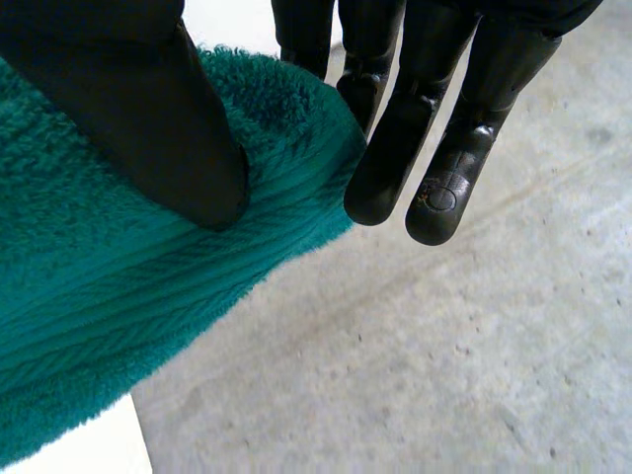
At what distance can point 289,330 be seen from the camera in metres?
0.73

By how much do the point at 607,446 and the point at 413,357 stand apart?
0.30 meters

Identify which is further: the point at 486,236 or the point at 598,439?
the point at 486,236

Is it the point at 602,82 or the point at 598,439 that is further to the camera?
the point at 602,82

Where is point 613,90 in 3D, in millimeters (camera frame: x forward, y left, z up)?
(812, -634, 302)

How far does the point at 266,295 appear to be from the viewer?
0.76 meters

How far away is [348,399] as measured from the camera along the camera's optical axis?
0.67 m

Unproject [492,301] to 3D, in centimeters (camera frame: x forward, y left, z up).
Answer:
(68.9, -32.0, -12.1)

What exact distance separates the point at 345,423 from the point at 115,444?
0.37m

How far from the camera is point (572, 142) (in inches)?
30.78

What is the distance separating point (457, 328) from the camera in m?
0.68

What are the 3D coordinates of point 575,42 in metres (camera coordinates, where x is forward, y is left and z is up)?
(0.872, -0.595, 0.432)

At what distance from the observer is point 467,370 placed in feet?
2.14

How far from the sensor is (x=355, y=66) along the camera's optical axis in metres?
0.13

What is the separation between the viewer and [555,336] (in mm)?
652

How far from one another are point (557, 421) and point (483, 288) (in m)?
0.23

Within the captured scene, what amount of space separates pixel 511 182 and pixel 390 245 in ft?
0.90

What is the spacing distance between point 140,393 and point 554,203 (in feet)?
2.84

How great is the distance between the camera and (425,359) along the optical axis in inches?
26.35

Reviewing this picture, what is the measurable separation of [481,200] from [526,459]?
44.7 cm
